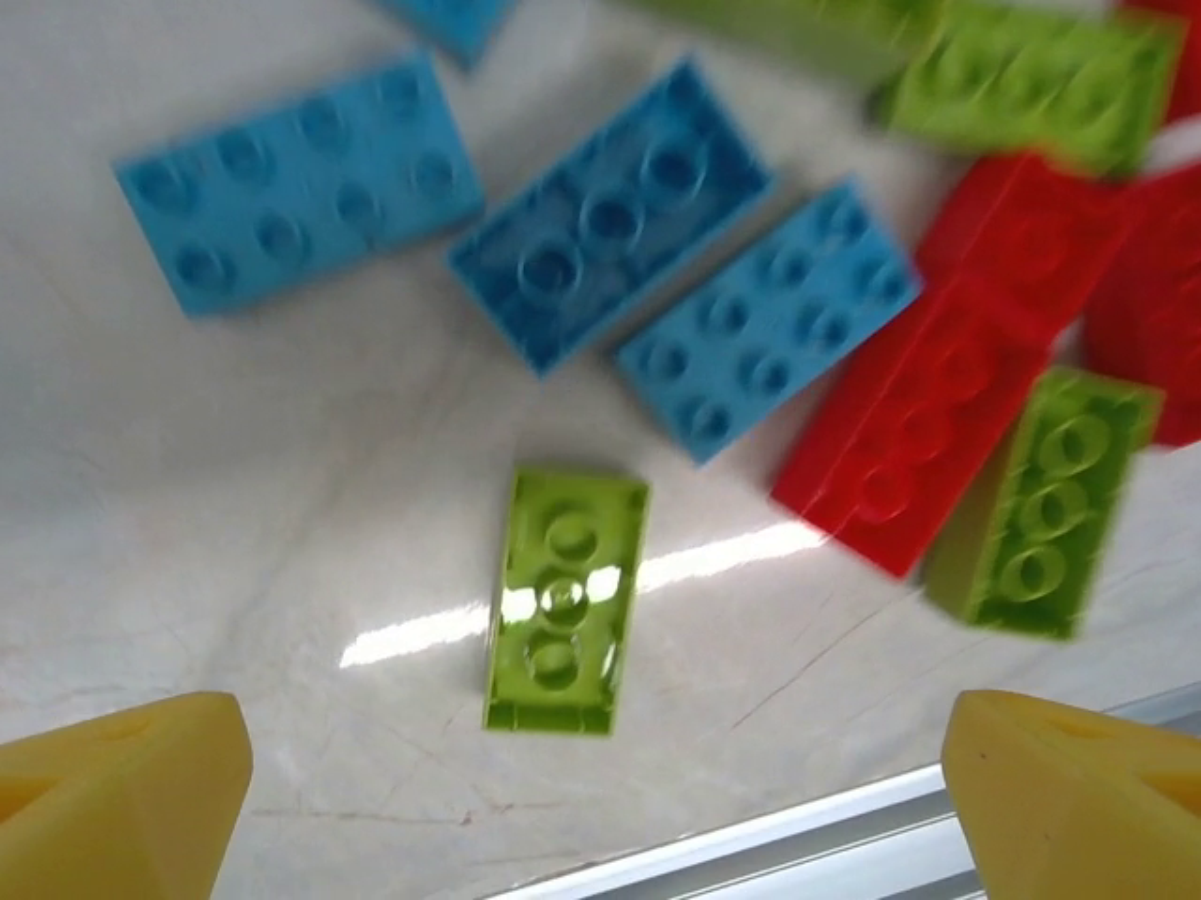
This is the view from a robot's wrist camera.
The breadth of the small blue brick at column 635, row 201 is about 31 millimetres.
